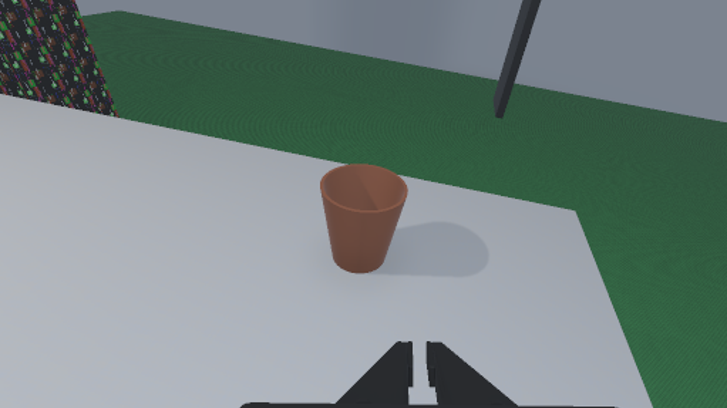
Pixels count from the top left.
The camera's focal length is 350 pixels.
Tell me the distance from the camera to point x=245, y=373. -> 27.0 centimeters.
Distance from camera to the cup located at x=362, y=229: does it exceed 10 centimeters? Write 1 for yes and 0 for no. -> 1
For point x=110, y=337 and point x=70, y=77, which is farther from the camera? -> Point x=70, y=77.
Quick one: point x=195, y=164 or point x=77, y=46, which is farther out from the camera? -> Point x=77, y=46.
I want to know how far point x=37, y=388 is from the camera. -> 25.9 centimeters.
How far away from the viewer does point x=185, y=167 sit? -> 49.9 centimeters.
